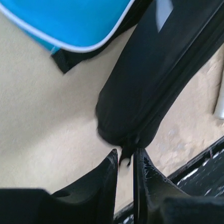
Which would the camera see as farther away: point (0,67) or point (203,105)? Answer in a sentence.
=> Of point (0,67) and point (203,105), the more remote from the camera is point (203,105).
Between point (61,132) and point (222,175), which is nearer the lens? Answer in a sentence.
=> Between point (222,175) and point (61,132), the one that comes first in depth is point (61,132).
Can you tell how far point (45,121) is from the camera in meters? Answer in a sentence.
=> Point (45,121) lies at roughly 0.208 m from the camera.
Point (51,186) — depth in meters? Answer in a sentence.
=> From where the picture was taken, point (51,186) is about 0.225 m away.
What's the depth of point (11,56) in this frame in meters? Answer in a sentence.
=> Judging by eye, point (11,56) is 0.188 m from the camera.
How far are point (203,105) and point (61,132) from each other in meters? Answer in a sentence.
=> Taking depth into account, point (203,105) and point (61,132) are 0.172 m apart.
